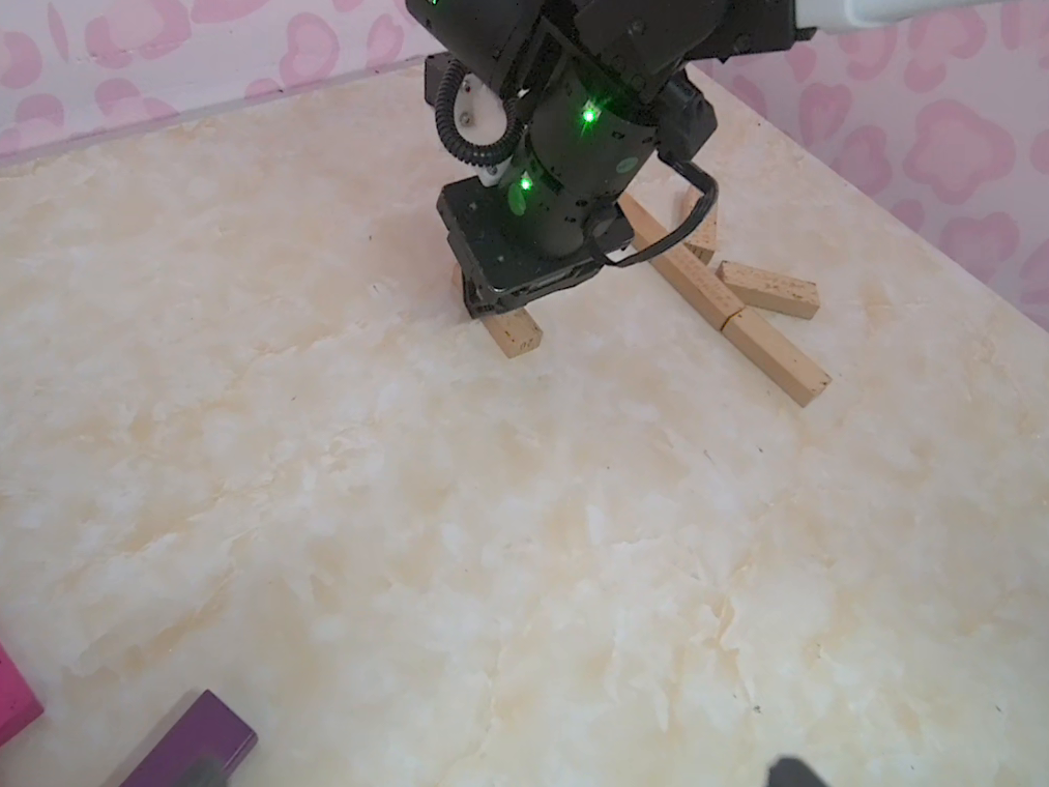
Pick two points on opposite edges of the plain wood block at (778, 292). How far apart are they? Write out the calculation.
Real size ≈ 7.8 cm
Edge pixels: (719, 278), (820, 303)
Size in pixels = √((820 - 719)² + (303 - 278)²) = 104 px
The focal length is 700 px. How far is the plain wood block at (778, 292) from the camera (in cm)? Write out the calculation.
Depth = focal length · real size / size in pixels = 700 · 7.8 / 104 = 52.5 cm
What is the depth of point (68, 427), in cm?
37.6
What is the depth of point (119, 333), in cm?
41.6
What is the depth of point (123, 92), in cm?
53.4
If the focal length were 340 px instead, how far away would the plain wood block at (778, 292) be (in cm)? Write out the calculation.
Depth = focal length · real size / size in pixels = 340 · 7.8 / 104 = 25.5 cm
